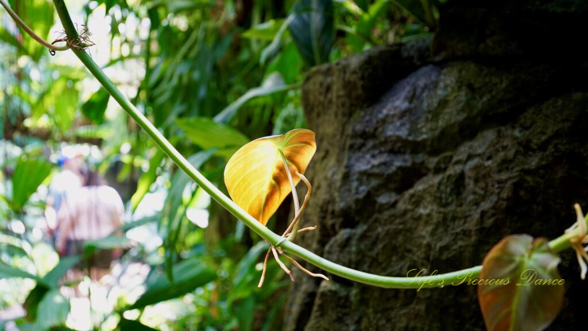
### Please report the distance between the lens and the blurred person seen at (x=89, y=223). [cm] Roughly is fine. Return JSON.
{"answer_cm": 442}

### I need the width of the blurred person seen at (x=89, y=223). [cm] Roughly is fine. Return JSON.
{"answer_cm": 45}

